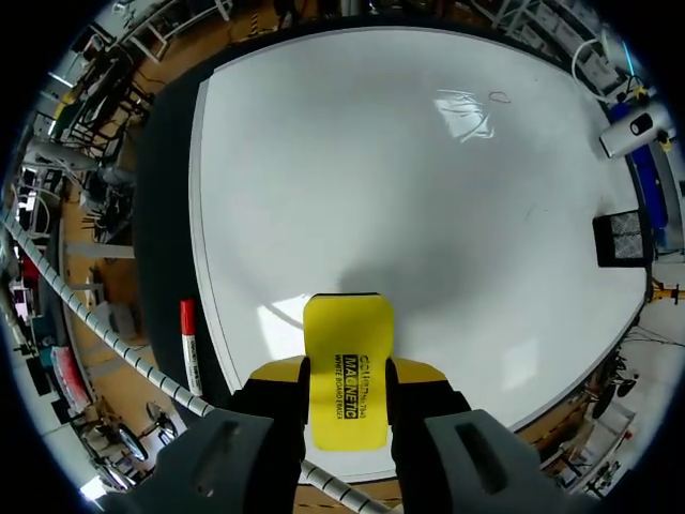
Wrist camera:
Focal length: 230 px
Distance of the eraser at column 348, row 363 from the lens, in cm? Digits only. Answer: 10.4
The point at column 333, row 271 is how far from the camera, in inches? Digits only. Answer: 7.3
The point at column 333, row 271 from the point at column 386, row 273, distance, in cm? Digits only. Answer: 4.4
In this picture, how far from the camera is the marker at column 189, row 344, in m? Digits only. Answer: 0.187
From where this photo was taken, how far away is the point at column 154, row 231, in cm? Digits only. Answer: 20.0
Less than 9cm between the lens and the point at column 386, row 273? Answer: no
